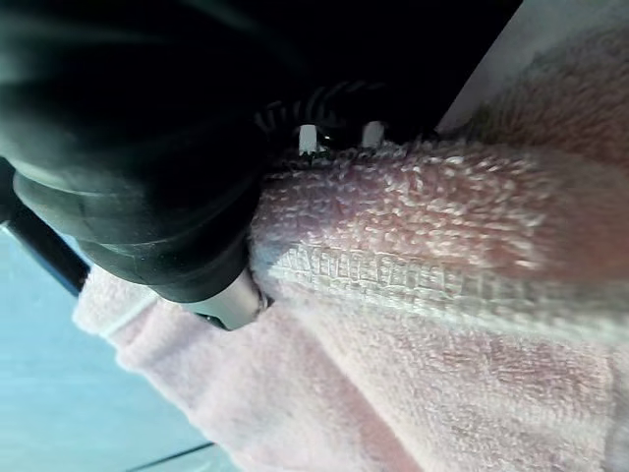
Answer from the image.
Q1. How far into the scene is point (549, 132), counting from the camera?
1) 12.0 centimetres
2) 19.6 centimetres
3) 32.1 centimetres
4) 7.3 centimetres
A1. 4

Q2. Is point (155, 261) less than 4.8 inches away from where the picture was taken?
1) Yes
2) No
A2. 1

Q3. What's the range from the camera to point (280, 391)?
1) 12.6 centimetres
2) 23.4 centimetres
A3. 1

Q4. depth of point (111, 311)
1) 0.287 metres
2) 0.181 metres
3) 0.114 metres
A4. 3

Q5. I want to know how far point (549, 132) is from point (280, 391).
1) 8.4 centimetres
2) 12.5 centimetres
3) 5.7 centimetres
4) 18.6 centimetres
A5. 2

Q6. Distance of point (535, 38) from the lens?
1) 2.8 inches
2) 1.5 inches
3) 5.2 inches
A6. 1

